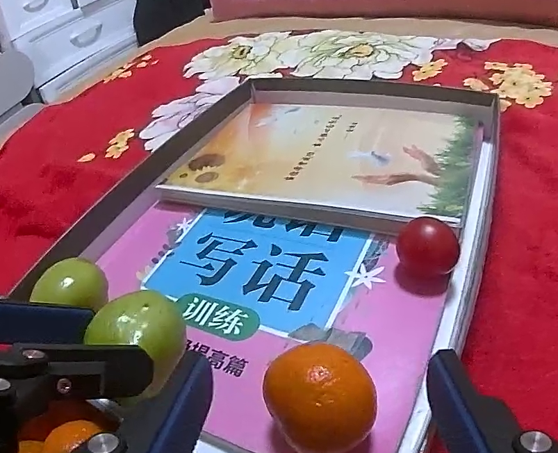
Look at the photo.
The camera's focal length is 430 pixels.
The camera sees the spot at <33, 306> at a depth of 6 inches.
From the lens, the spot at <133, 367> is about 5 inches away.
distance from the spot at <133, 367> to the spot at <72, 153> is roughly 13 inches
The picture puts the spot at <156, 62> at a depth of 23 inches.
